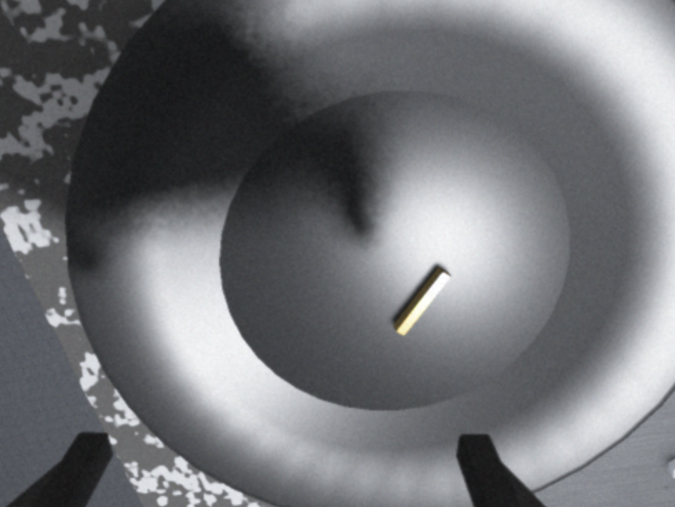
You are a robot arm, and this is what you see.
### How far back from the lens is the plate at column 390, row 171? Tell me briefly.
Depth: 19.0 cm.

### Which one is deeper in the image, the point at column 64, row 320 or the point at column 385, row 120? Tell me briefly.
The point at column 64, row 320 is the more distant one.

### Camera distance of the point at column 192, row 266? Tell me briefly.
I'd estimate 19.9 cm.

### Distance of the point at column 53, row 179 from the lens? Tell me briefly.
Maybe 19.1 cm.

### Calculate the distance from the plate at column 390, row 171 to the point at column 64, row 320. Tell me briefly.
16.4 cm

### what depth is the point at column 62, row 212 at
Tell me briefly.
Approximately 19.7 cm.

